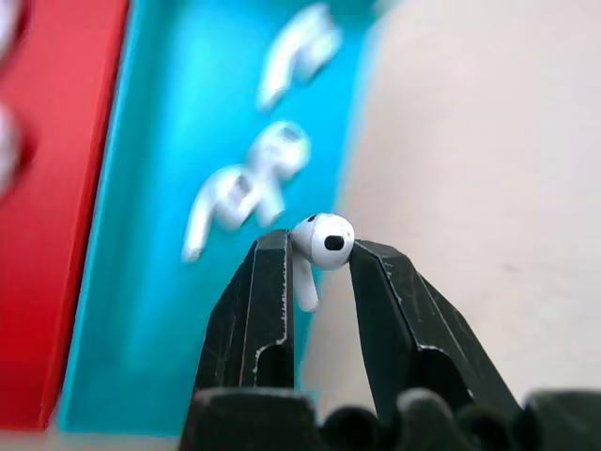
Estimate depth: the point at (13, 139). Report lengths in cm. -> About 11.0 centimetres
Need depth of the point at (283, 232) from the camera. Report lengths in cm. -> About 9.6 centimetres
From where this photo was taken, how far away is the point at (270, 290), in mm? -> About 69 millimetres
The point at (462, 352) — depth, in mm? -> About 61 millimetres
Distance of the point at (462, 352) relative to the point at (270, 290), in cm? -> About 3.5 centimetres
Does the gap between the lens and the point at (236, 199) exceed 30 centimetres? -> No
